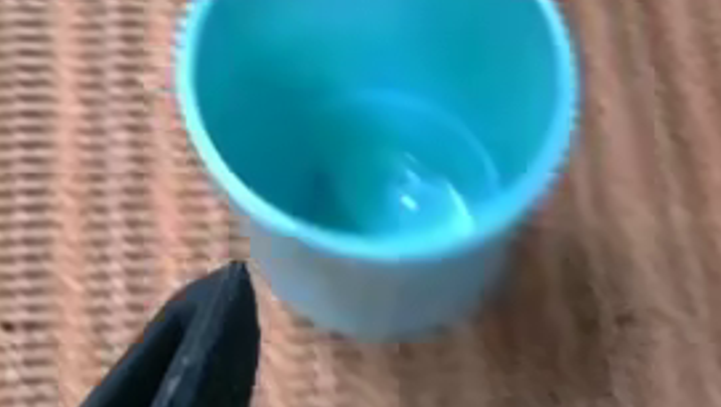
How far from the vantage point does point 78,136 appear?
28.5cm

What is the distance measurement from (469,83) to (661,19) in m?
0.11

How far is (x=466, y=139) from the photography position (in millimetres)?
236

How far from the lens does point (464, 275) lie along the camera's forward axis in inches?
7.32

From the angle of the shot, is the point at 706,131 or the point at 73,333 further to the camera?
the point at 706,131

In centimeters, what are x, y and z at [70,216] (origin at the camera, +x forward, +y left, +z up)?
(27.3, 8.6, -0.5)

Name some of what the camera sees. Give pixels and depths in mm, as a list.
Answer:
- round teal cup (379, 113): 244 mm

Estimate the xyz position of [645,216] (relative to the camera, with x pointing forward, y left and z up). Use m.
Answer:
(0.269, -0.092, -0.004)

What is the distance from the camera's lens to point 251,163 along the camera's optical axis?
21.3 centimetres

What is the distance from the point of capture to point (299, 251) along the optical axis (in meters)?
0.17

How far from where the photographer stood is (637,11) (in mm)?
298

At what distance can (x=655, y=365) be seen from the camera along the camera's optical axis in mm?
250

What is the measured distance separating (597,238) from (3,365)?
18.0 centimetres

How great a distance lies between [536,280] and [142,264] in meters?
0.12

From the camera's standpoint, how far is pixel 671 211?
27.0cm

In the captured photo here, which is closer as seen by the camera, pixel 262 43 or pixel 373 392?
pixel 262 43

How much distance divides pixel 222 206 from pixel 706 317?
0.507ft

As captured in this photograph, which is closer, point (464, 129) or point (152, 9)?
point (464, 129)
